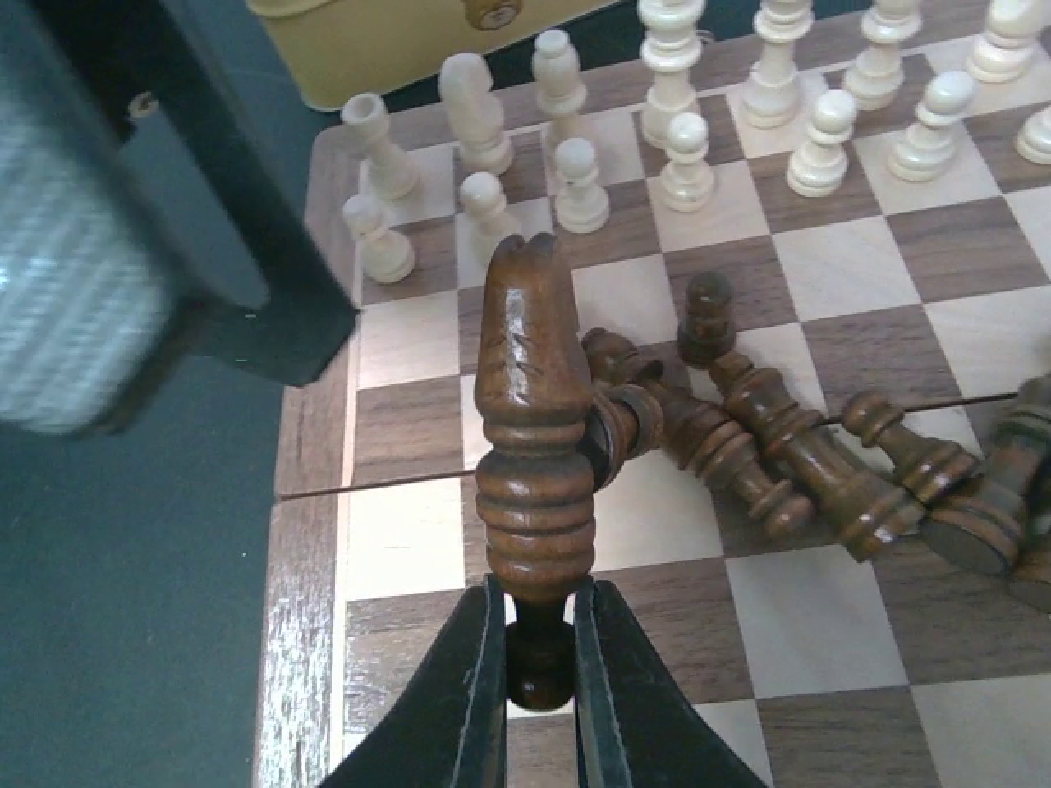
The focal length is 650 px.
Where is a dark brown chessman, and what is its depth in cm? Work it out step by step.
Location: (706, 442)
Edge pixels: (672, 457), (717, 406)
Apparent size = √((717 − 672)² + (457 − 406)²) = 68 px
Physical size ≈ 1.5 cm
Depth = focal length × physical size / apparent size = 650 × 1.5 / 68 = 14.3 cm
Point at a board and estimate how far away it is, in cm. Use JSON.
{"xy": [841, 672], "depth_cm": 13.3}
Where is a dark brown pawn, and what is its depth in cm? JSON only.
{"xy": [931, 467], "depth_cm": 13.2}
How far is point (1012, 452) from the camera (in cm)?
13.3
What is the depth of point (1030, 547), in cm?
12.5
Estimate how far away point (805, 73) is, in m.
0.20
